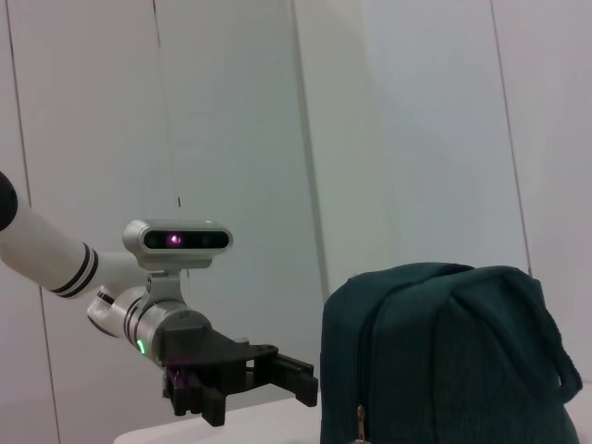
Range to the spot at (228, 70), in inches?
The depth is 53.3 inches.
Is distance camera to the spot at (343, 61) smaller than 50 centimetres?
no
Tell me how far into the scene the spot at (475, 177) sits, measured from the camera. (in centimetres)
80.5 centimetres, roughly.
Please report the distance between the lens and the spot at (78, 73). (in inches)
Close to 51.1 inches.
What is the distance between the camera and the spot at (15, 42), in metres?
It's roughly 1.274 metres from the lens.
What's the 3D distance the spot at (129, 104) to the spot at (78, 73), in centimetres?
~13.0 centimetres
